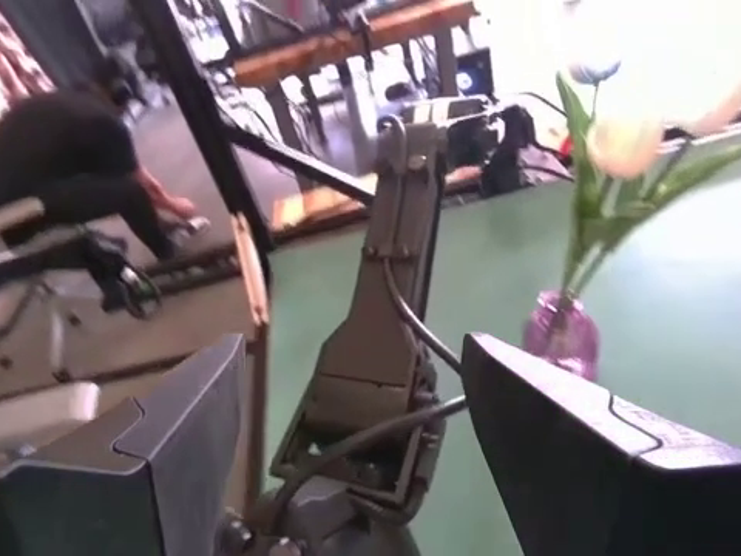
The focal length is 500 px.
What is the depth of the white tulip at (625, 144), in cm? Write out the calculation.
True size ≈ 3.3 cm
Edge pixels: (589, 134), (656, 153)
Apparent size = √((656 - 589)² + (153 - 134)²) = 70 px
Distance = focal length × true size / apparent size = 500 × 3.3 / 70 = 23.6 cm
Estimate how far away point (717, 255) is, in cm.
55.2
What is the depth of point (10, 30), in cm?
331.4
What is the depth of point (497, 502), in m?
0.426
